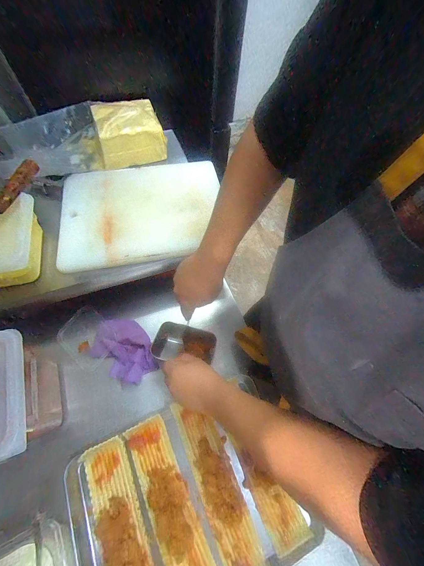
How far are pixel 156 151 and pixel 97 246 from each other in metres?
0.326

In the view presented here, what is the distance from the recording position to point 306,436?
281 millimetres

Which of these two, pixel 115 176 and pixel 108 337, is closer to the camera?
pixel 108 337

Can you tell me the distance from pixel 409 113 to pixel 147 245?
485 millimetres

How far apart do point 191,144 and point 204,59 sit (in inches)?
9.07

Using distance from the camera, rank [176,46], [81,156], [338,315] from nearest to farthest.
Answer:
1. [338,315]
2. [176,46]
3. [81,156]

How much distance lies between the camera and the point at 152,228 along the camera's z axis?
557 millimetres

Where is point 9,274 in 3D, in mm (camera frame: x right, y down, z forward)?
(-365, -14, 414)

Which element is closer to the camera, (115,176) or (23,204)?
(23,204)

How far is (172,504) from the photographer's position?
42.0cm

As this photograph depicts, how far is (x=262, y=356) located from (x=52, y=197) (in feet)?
2.033

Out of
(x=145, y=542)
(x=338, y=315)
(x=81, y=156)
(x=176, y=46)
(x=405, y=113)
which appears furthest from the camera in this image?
(x=81, y=156)

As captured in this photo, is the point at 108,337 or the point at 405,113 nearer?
the point at 405,113

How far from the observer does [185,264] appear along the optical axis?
42.7 cm

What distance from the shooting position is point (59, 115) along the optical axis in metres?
0.605

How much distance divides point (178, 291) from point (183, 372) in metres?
0.147

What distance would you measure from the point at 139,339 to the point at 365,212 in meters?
0.486

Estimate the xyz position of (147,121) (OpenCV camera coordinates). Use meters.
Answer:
(-0.169, -0.417, 0.611)

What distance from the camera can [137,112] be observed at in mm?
618

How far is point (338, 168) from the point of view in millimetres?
396

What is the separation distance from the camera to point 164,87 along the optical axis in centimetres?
63.1

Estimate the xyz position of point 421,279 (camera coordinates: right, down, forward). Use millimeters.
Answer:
(161, -2, 187)

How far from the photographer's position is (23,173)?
459 millimetres
